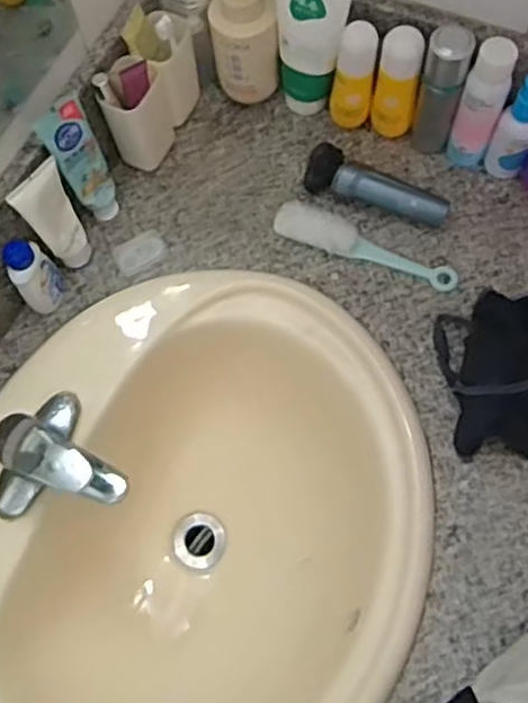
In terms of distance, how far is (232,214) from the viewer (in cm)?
82.4

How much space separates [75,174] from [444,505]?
490mm

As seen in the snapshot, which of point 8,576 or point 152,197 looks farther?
point 152,197

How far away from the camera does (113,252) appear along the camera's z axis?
2.645ft

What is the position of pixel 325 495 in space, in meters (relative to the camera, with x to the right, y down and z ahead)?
(0.066, 0.150, 0.800)

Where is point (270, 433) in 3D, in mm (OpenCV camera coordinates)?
(7, 87, 809)

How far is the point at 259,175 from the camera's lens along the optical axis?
2.745ft

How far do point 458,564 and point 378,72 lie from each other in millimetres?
496

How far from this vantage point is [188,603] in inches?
32.52

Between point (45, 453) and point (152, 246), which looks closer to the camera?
point (45, 453)

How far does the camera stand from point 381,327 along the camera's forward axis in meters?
0.767

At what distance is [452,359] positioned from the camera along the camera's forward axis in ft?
2.453

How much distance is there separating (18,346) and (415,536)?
44.7 centimetres

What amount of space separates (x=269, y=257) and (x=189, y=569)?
355 mm

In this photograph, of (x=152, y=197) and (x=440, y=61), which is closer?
(x=440, y=61)

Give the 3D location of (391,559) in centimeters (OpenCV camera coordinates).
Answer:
(11.6, 18.8, 69.5)

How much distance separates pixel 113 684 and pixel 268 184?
55.6 centimetres

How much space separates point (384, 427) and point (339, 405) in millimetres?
56

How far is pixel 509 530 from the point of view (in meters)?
0.699

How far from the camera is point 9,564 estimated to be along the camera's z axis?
0.709 metres

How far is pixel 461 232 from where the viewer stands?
2.620ft
